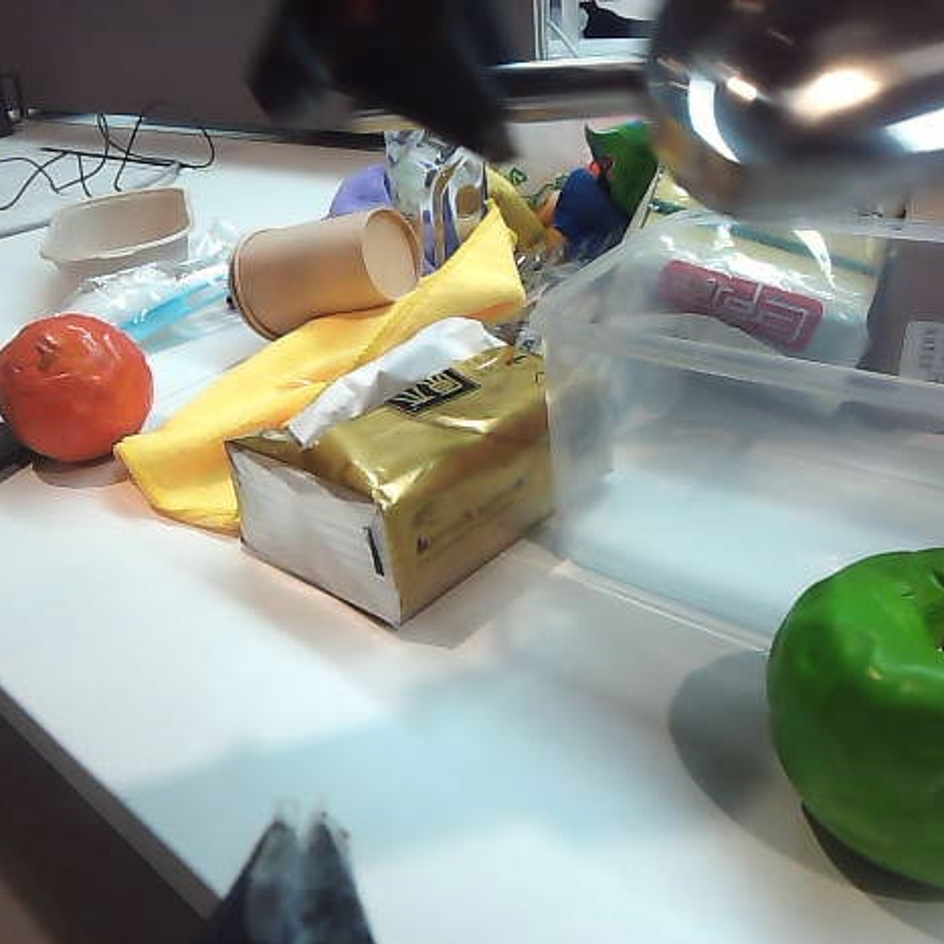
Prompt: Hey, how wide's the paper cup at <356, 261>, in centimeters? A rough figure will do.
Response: 5

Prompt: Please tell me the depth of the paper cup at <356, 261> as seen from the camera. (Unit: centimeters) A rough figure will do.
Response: 51

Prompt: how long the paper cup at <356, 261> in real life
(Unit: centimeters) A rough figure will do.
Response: 12

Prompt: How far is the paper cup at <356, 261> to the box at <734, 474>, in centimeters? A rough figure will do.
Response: 28

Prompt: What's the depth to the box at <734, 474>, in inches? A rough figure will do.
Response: 12

